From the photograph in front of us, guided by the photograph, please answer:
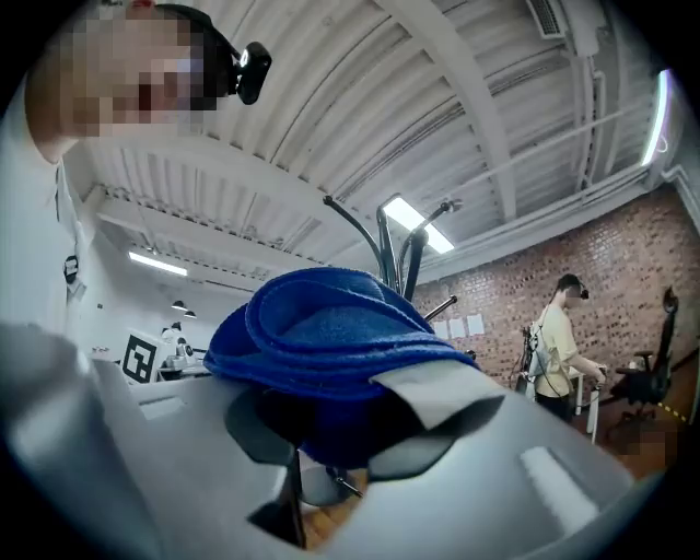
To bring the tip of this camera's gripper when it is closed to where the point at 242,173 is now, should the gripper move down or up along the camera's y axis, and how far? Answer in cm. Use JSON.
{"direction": "up", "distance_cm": 92.6}

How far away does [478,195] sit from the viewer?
5.103ft

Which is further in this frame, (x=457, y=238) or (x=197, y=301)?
(x=197, y=301)

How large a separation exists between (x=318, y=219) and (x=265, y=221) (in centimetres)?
91.1

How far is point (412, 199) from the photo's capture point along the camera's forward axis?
1726 millimetres

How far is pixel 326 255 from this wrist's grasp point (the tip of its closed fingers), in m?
2.92

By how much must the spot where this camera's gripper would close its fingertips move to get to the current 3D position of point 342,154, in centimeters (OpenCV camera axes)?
(-3.6, -113.0, 115.5)

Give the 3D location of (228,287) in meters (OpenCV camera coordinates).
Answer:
(-3.174, 0.265, 3.832)

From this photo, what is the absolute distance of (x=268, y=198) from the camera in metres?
1.69

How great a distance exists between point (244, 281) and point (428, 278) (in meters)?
4.31

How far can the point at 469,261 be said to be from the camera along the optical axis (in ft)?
6.93

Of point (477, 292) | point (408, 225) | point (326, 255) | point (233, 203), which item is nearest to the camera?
point (408, 225)

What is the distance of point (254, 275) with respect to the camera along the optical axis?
12.622ft

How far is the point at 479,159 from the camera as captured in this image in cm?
114.1

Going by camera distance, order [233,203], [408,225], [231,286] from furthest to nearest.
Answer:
1. [231,286]
2. [233,203]
3. [408,225]

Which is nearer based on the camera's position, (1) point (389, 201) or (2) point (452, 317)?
(1) point (389, 201)

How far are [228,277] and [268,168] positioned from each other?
3.57m

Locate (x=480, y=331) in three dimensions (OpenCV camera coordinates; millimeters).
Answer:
(1780, 736, 1810)

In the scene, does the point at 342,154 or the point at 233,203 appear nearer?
the point at 342,154

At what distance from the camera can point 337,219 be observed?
5.620ft

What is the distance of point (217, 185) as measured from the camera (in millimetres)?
1398

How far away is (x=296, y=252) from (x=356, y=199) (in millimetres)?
1517

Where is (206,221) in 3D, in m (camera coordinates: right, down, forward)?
(-2.033, -0.800, 1.883)

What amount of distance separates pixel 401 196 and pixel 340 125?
0.75 meters

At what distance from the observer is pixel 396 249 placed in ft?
7.78

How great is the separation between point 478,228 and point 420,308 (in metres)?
1.59

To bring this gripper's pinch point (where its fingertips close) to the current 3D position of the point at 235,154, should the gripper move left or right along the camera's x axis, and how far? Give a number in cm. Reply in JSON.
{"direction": "left", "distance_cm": 95.8}
